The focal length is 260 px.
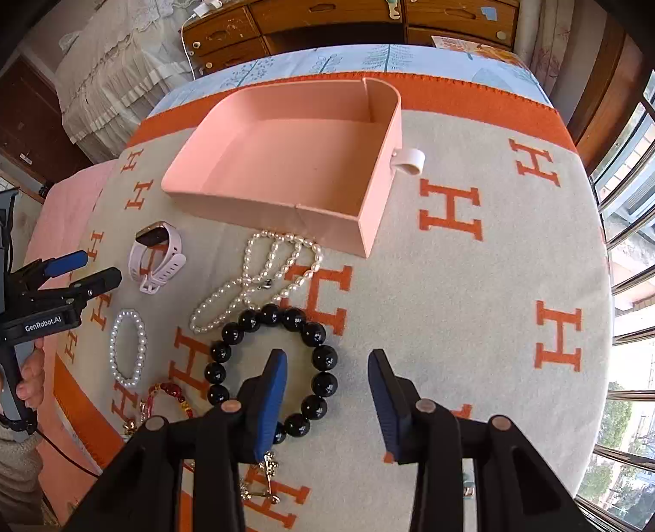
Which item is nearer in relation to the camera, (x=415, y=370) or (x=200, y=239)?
(x=415, y=370)

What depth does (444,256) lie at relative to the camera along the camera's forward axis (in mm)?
157

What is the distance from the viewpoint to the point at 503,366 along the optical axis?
0.125m

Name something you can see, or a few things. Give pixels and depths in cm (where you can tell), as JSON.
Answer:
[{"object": "pink watch", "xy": [156, 256], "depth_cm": 21.7}, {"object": "pearl necklace", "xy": [257, 275]}, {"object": "black bead bracelet", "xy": [325, 358]}, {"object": "gold charm", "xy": [269, 466], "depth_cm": 13.2}, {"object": "empty pink tray", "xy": [265, 203], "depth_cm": 14.3}, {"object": "white pearl bracelet", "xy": [128, 348]}]

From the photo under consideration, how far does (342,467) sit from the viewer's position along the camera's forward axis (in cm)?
12.5

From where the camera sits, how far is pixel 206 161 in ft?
0.725

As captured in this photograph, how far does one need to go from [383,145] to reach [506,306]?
12.4cm

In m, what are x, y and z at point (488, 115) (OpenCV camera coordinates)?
(0.155, -0.151, 0.190)

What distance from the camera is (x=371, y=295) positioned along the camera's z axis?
0.159m

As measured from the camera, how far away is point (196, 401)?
0.522ft

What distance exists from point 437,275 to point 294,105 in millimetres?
194

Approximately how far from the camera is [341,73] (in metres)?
0.251

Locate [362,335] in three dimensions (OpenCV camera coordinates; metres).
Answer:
(0.021, 0.041, 0.152)

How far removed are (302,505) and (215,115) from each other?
331 mm

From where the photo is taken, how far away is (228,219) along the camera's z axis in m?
0.195

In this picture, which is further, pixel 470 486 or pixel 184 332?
pixel 184 332

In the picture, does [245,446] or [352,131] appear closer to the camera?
[245,446]

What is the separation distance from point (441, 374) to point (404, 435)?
0.081m
